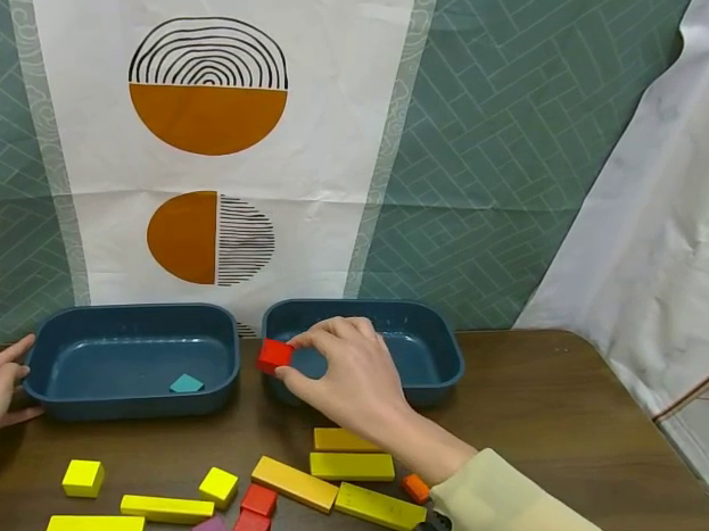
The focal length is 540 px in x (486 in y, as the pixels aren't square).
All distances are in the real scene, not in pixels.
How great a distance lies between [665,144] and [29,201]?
721 mm

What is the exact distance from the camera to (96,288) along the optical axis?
0.638 meters

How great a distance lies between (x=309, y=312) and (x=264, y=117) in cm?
28.8

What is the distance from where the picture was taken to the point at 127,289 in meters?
0.652

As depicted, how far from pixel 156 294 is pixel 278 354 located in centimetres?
23.3

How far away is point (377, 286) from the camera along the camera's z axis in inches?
28.70

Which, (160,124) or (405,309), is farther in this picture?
(405,309)

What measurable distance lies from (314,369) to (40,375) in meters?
0.360

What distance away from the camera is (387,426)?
455 millimetres

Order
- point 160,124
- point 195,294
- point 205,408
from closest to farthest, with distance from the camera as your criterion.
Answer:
point 160,124 < point 205,408 < point 195,294

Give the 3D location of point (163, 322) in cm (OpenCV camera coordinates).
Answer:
(-26.2, 8.6, 70.9)

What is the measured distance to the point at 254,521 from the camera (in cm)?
49.1

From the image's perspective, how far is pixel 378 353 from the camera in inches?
20.15

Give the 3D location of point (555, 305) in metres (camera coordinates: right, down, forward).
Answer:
(0.282, 0.065, 0.807)

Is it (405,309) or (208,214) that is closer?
(208,214)

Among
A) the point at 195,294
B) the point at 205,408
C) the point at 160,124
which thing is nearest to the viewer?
the point at 160,124

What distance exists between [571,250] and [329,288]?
31.8 centimetres

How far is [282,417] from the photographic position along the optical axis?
24.61 inches

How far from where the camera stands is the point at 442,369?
28.30 inches

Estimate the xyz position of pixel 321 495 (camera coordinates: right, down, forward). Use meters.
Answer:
(-0.033, 0.263, 0.540)

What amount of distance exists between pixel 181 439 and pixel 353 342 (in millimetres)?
248

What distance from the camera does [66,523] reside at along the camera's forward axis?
46.3 centimetres

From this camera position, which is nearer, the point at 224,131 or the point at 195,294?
the point at 224,131
